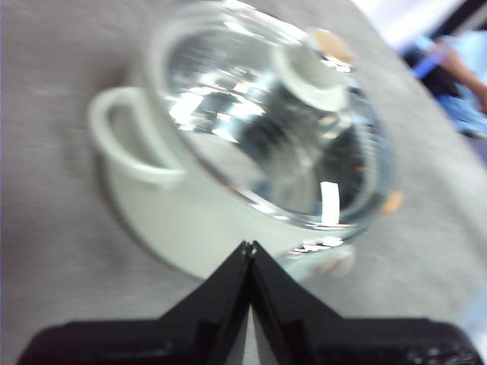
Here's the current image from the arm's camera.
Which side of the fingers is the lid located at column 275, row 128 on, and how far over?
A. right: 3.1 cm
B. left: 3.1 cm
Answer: A
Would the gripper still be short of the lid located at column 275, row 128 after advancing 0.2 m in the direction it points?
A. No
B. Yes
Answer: B
